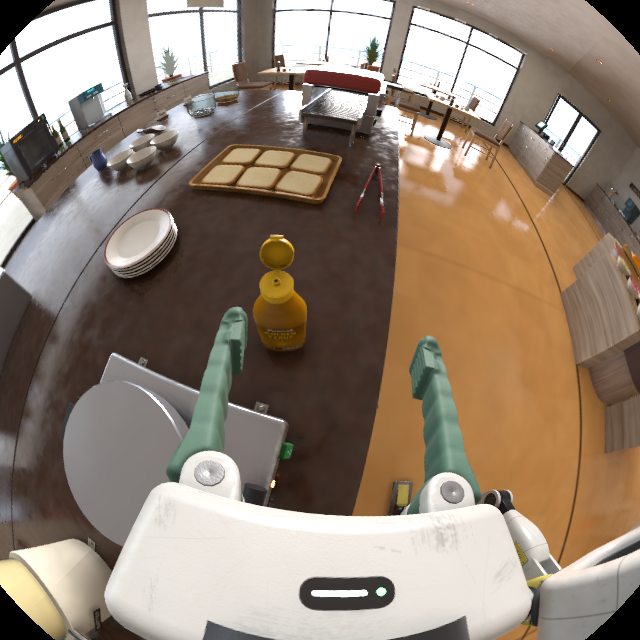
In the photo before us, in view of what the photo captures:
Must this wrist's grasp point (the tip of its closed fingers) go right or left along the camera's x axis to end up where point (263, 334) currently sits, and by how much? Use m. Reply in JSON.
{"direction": "left", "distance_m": 0.089}

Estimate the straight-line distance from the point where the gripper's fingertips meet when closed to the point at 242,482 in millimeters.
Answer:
215

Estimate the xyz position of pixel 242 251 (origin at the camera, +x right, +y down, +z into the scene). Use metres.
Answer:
(-0.164, -0.145, 0.501)

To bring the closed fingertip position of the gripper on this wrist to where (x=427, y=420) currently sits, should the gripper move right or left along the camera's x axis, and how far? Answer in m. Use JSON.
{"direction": "right", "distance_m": 0.047}

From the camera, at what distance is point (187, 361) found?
387 mm

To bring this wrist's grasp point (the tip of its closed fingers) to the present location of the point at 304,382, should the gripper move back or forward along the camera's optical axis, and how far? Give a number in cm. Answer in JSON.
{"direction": "forward", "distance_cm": 21.6}

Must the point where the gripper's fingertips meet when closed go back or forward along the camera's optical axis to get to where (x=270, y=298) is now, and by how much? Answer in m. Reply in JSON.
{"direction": "forward", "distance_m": 0.092}

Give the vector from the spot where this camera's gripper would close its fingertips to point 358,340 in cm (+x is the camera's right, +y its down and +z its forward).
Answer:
(5.8, 2.0, 25.6)

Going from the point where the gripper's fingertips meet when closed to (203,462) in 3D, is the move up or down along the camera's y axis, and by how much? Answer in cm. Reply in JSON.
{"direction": "down", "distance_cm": 2.7}

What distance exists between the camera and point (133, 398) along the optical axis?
0.710ft

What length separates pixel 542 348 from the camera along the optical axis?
1477 millimetres

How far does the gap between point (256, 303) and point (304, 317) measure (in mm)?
65

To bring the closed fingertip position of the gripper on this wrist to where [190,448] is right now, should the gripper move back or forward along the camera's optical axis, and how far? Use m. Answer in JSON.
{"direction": "back", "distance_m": 0.109}

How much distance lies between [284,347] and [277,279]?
14.9 cm

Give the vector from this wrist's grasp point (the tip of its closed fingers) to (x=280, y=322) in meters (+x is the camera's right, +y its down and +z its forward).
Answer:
(-0.058, -0.012, 0.137)

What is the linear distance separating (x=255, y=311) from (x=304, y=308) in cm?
6.3

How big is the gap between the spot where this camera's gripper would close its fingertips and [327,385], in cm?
23.4

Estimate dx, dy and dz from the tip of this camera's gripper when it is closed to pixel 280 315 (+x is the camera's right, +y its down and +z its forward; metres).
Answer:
(-0.057, -0.021, 0.128)

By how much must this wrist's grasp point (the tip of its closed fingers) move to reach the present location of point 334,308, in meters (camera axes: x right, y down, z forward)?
(0.018, -0.037, 0.280)

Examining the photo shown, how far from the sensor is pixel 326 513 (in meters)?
0.299
